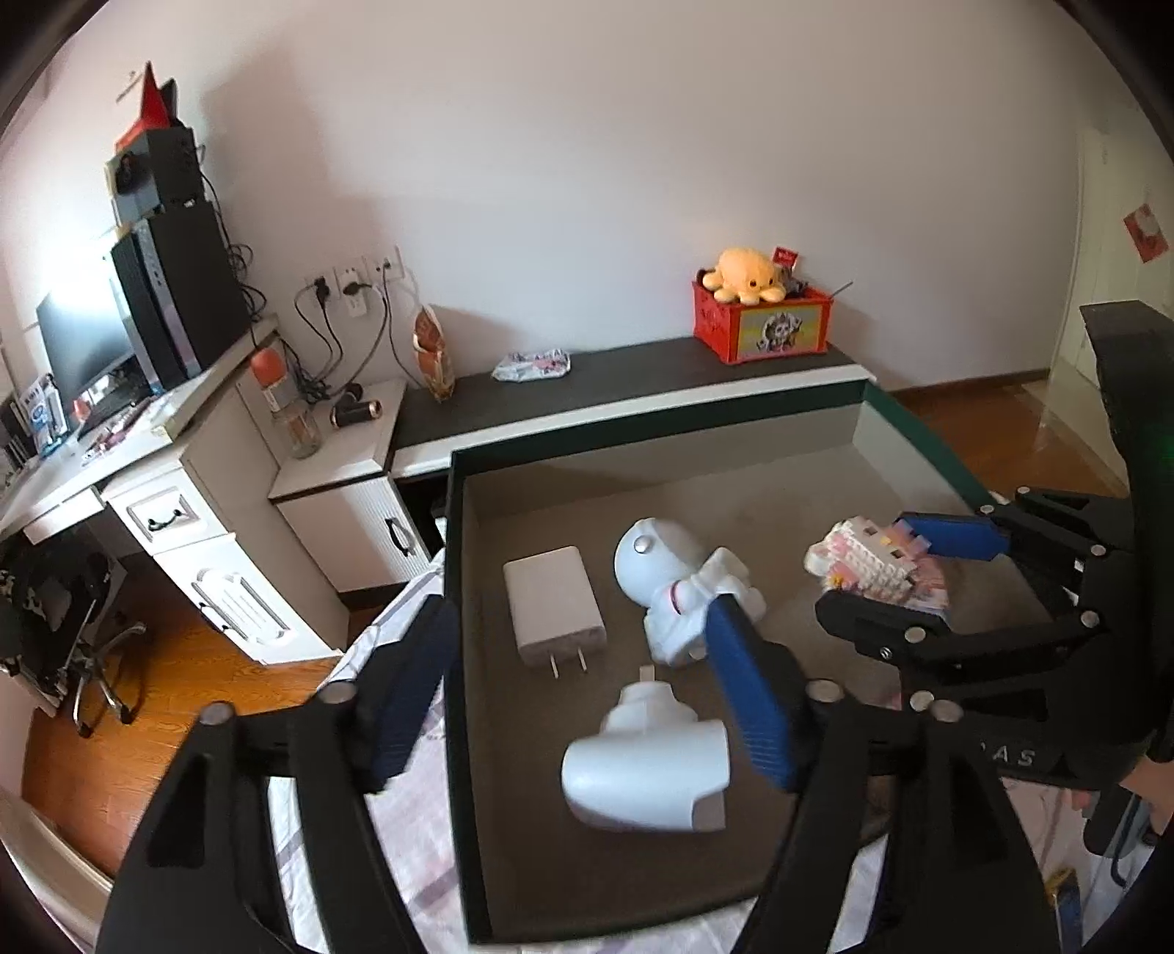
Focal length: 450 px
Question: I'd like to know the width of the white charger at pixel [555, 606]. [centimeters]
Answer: 4.0 cm.

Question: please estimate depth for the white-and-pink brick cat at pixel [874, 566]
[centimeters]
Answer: 13.5 cm.

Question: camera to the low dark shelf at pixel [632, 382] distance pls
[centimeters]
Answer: 102.0 cm.

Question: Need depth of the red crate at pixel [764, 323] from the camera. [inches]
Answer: 38.7 in.

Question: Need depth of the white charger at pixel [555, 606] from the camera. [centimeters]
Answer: 19.9 cm.

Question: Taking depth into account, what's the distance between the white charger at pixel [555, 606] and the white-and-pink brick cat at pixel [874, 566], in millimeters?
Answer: 135 mm.

